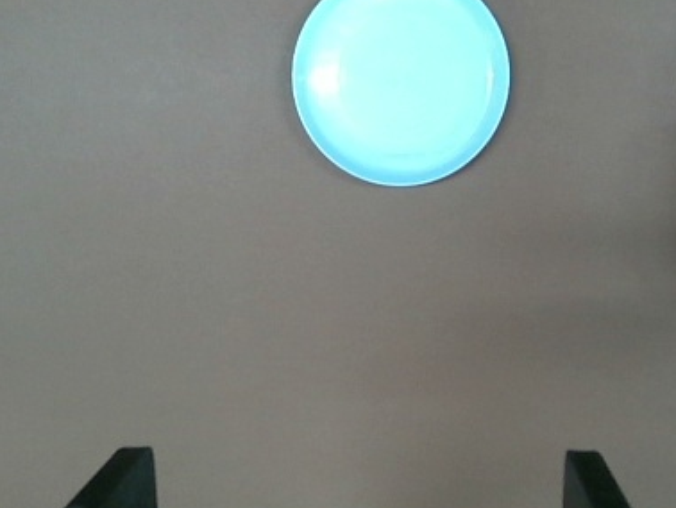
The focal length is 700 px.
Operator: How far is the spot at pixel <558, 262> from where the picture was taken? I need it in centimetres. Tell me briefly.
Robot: The camera sees the spot at pixel <558, 262> at a depth of 61.3 centimetres.
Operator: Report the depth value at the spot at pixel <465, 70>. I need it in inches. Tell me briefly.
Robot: The distance from the camera to the spot at pixel <465, 70> is 23.1 inches.
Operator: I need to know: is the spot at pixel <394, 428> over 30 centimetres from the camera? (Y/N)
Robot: Y.
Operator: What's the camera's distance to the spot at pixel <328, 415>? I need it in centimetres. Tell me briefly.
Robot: In camera coordinates, the spot at pixel <328, 415> has a depth of 65.9 centimetres.
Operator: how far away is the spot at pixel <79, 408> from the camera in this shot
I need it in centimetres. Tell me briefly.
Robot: The spot at pixel <79, 408> has a depth from the camera of 68.2 centimetres.
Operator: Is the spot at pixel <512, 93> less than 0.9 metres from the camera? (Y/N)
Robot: Y.
